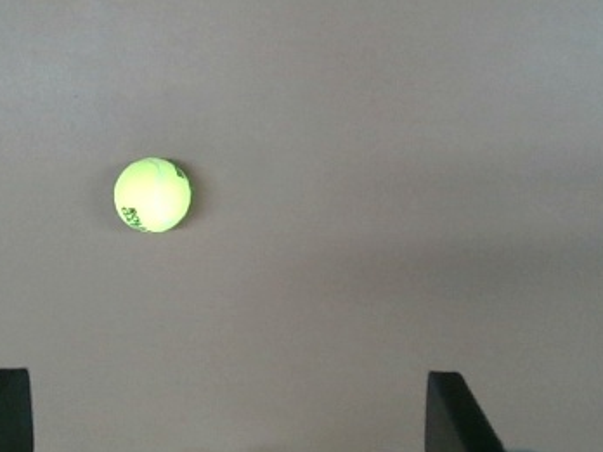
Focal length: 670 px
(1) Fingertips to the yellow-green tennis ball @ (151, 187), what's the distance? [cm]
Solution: 43.9 centimeters
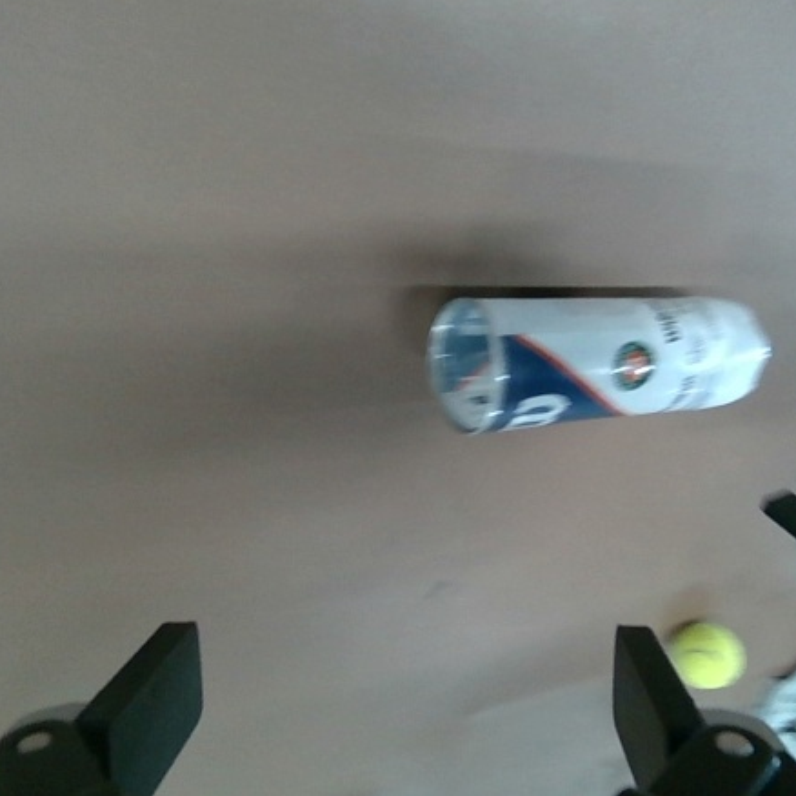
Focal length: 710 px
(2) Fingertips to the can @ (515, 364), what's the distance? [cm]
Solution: 22.6 centimeters
